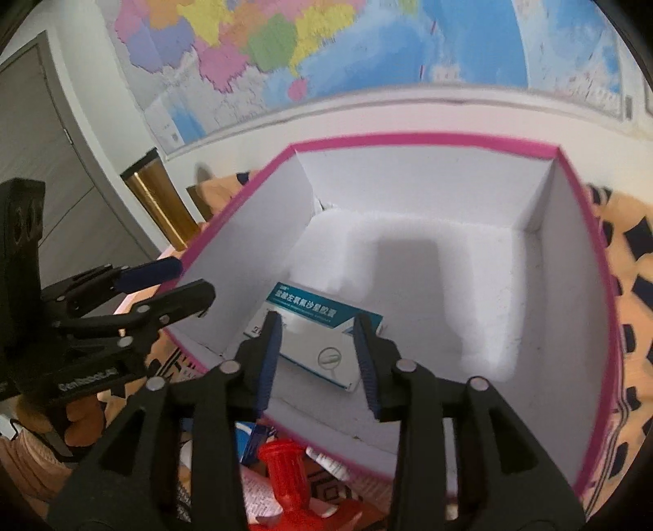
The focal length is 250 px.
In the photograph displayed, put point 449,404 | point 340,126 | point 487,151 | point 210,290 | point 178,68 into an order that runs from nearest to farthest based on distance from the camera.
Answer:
point 449,404
point 210,290
point 487,151
point 340,126
point 178,68

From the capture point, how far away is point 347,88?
0.243 metres

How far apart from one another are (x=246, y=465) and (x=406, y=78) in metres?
0.381

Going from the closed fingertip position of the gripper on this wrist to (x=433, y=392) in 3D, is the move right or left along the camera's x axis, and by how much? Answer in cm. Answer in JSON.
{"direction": "right", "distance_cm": 3.5}

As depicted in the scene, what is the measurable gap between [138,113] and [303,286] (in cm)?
67.9

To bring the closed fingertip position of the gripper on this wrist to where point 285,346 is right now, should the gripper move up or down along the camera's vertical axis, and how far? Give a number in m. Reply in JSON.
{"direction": "down", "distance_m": 0.040}

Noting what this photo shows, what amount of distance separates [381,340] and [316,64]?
0.975 feet

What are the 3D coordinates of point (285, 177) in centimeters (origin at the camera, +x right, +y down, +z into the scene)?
(-3.7, -9.2, 28.0)

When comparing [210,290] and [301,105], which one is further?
[301,105]

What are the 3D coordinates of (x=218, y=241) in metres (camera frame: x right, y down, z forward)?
(-0.092, -0.014, 0.224)

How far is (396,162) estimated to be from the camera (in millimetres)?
230

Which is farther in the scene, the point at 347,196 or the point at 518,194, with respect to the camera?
the point at 347,196

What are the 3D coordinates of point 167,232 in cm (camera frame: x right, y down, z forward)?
(-28.5, -4.6, 41.8)

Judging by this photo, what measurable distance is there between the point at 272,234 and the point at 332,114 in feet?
0.554

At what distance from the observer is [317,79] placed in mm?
251

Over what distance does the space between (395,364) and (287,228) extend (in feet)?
0.790

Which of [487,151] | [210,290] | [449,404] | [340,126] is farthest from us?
[340,126]

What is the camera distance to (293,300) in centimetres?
23.1

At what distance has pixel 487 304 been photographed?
17.5cm

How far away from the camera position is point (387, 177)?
9.85 inches

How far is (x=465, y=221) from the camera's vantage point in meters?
0.236

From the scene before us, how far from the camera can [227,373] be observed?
7.2cm

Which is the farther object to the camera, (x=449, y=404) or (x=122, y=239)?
(x=122, y=239)

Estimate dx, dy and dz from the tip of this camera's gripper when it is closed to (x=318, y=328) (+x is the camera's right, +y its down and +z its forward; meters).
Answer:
(0.001, 0.023, 0.073)

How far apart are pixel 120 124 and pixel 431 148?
94.8 cm

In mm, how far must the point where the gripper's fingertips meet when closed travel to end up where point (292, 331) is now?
88

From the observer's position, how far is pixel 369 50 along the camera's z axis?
19.5cm
